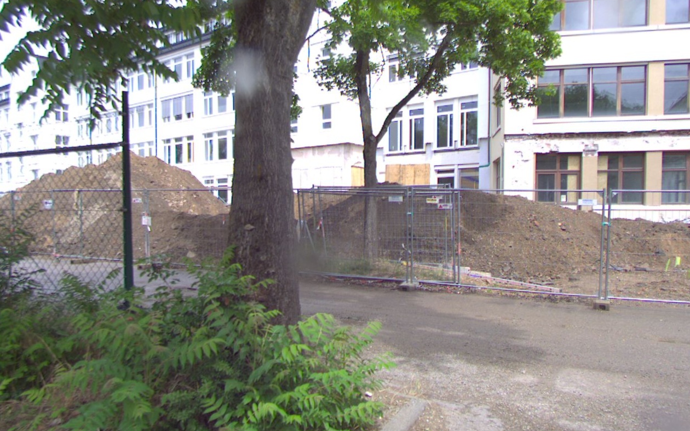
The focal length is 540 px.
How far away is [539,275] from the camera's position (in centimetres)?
1394

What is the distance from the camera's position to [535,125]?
28117mm

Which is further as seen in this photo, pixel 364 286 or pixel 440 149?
pixel 440 149

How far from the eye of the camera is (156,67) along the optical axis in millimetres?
2990

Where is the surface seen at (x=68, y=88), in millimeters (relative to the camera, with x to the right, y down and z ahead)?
(-1607, -711, 3090)

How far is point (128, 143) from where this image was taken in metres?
4.02

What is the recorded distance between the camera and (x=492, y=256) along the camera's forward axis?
14.6 metres

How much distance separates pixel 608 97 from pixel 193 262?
3503 cm

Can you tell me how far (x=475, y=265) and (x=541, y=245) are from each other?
2.21 metres

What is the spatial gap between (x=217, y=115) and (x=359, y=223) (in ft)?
128

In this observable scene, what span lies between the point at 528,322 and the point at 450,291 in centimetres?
269

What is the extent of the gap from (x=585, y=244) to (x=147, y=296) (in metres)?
15.1

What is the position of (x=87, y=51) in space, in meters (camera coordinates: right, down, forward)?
(-1.22, -0.75, 2.53)

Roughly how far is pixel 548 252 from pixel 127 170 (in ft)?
43.4

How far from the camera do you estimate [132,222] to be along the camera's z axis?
3978 mm

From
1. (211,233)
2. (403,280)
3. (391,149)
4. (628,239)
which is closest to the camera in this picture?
(403,280)

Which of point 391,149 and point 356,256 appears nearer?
point 356,256

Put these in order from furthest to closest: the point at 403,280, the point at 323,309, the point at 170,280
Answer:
1. the point at 403,280
2. the point at 323,309
3. the point at 170,280

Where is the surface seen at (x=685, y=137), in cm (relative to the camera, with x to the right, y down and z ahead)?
(1629, -356, 2716)

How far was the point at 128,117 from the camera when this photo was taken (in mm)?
3908

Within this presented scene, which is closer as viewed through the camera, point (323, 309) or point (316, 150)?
point (323, 309)

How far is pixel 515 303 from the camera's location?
9674 mm

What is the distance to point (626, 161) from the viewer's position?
2773 cm
